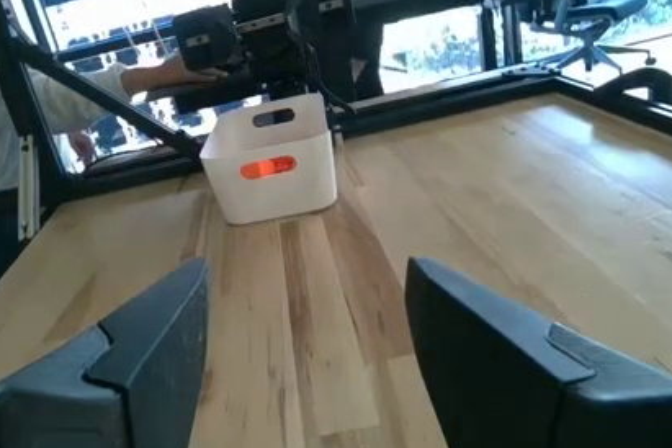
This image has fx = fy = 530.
Estimate the camera's range to the orange tray near (270, 162). (Unit: cm)
Around 54.3 cm
